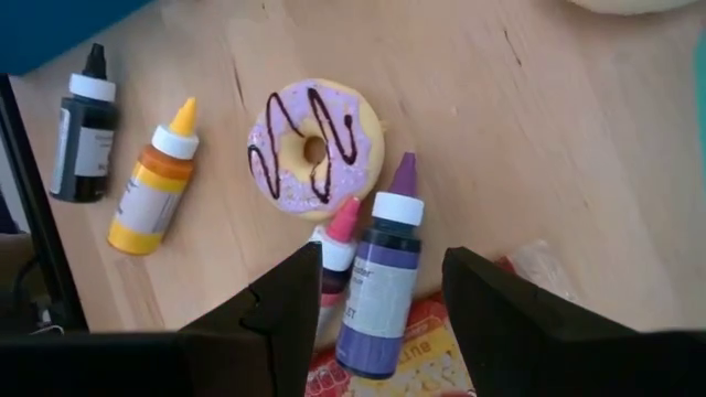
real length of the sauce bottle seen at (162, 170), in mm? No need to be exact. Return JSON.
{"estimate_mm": 119}
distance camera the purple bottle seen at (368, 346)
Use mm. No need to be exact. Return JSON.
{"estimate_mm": 183}
